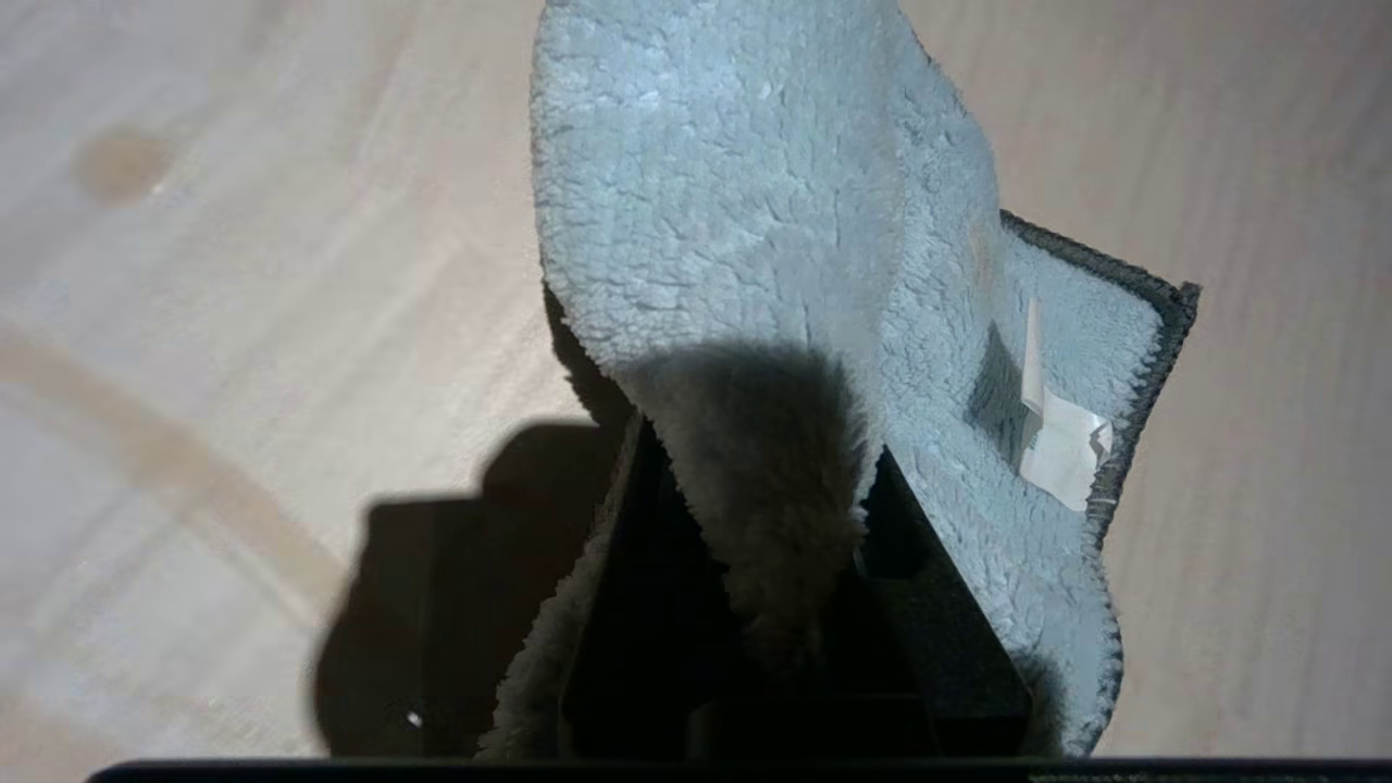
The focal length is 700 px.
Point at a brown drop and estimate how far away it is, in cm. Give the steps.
Location: (123, 161)
Edge pixels: (90, 195), (151, 135)
Apparent size = sqrt((151 - 90)**2 + (195 - 135)**2) = 86 px
True size ~ 1.4 cm
Distance = focal length * true size / apparent size = 700 * 1.4 / 86 = 11.4 cm
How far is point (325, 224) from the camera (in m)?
0.121
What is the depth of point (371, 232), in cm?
12.2
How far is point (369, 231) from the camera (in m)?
0.122
